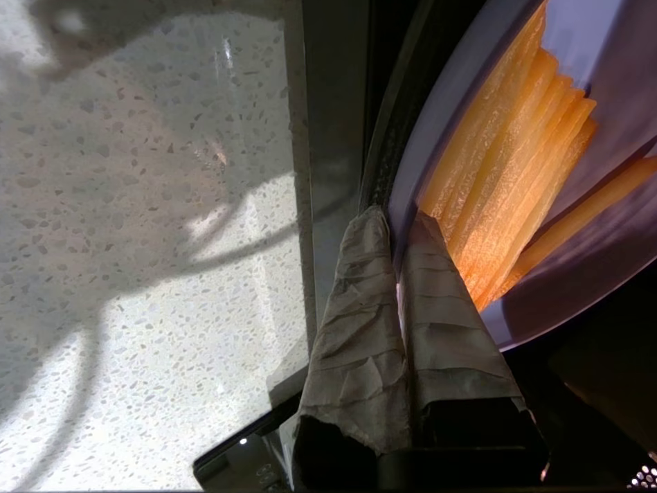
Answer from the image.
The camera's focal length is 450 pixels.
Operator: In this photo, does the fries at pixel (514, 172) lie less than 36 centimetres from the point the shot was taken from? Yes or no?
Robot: yes
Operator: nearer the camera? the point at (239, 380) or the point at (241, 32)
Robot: the point at (241, 32)
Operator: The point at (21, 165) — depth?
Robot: 13.9 centimetres
